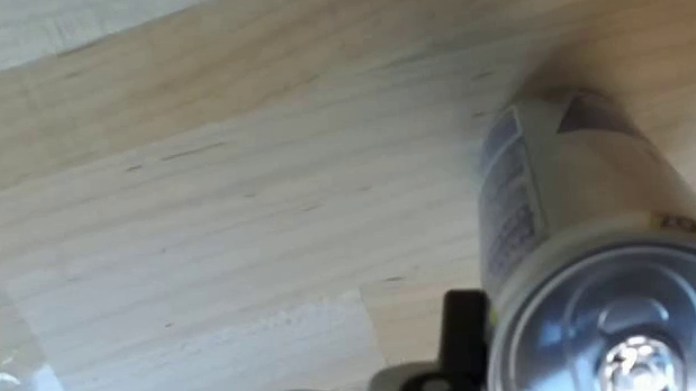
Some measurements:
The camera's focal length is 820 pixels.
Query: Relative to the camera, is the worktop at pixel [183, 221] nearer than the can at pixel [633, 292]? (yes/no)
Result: No
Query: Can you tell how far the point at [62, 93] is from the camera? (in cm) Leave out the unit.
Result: 27.0
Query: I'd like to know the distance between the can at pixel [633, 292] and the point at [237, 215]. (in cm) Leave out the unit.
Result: 16.5
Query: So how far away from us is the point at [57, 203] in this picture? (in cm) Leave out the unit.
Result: 28.1
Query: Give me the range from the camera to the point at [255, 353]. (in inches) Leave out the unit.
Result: 11.4
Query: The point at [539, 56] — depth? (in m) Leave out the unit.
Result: 0.247
